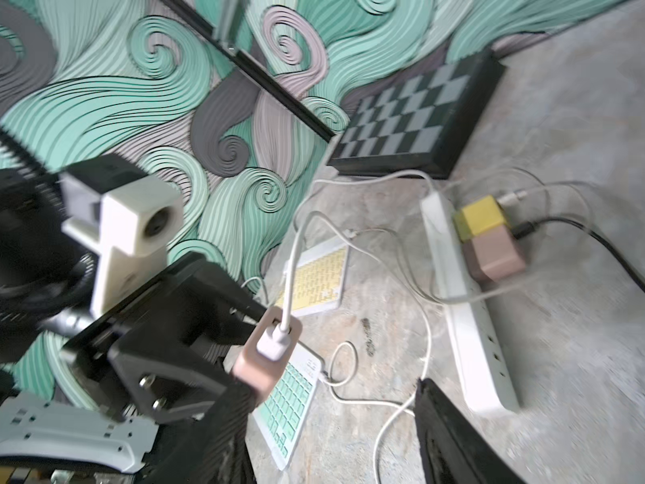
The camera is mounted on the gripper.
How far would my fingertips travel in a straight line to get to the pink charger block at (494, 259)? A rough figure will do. 9 inches
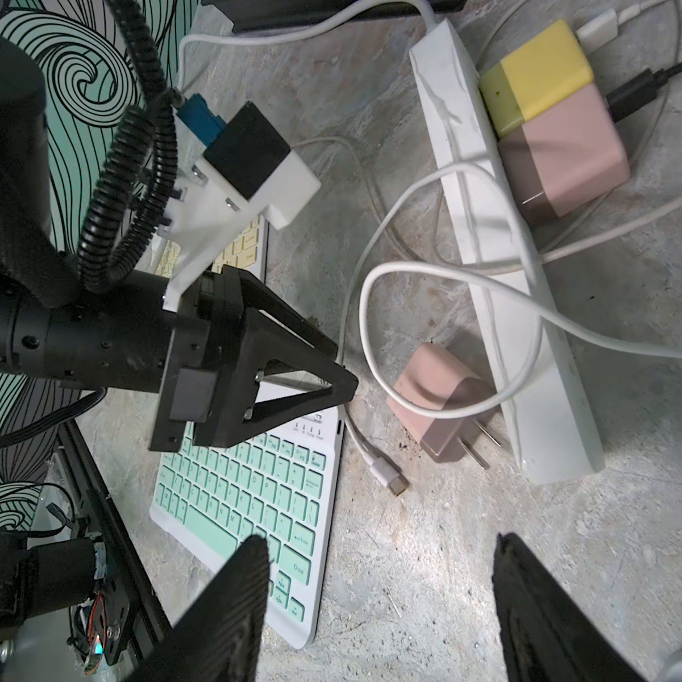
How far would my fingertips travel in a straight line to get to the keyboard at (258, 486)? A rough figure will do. 9 inches
